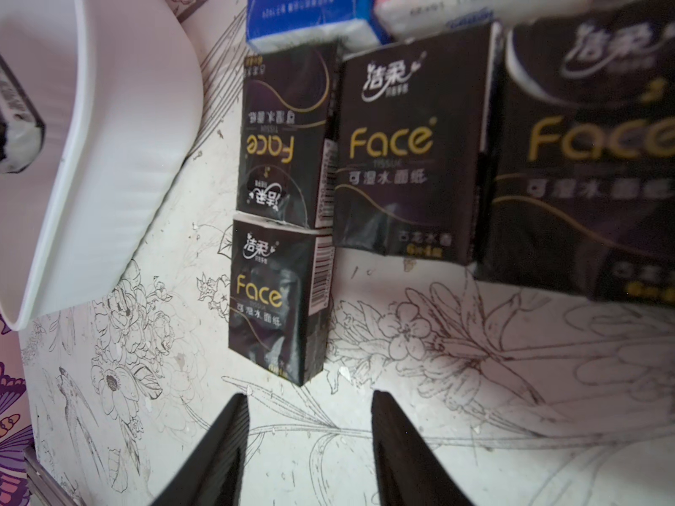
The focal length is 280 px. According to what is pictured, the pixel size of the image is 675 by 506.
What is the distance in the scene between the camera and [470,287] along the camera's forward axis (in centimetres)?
10.8

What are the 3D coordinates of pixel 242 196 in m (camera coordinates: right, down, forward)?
(-0.044, -0.024, 0.125)

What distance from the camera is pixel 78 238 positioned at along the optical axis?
151 mm

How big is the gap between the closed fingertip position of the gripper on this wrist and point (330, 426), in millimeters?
57

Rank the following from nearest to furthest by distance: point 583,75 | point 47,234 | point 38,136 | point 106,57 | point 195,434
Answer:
point 583,75 < point 106,57 < point 47,234 < point 38,136 < point 195,434

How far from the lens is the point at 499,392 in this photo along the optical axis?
0.107m

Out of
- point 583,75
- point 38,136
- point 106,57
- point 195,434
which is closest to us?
point 583,75

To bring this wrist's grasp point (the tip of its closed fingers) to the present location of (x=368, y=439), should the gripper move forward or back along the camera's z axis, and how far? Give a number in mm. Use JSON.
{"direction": "forward", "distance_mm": 38}

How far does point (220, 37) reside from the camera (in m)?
0.149

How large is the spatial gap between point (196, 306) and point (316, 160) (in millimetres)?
136

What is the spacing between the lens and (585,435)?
9.8cm

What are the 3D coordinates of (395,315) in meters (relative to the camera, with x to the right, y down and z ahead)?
(0.024, 0.024, 0.121)

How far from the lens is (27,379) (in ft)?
1.338

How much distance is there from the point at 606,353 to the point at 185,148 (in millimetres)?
203

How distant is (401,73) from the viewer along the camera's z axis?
8.8 centimetres

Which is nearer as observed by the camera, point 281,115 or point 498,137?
point 498,137

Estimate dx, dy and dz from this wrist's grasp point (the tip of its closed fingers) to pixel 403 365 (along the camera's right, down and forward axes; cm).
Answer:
(3.6, -0.5, 2.7)

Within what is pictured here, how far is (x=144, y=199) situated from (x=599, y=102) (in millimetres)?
204

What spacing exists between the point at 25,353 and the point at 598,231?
653 mm

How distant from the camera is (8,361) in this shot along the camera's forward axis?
44.8 centimetres

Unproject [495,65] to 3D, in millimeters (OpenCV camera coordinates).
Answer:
(42, -47, 79)

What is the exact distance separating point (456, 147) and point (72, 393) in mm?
462

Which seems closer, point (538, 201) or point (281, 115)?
point (538, 201)

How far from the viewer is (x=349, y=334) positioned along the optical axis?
0.132 metres

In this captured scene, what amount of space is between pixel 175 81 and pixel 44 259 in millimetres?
119

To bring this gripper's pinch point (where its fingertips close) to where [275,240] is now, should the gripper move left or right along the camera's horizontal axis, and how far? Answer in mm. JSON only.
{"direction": "left", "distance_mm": 17}
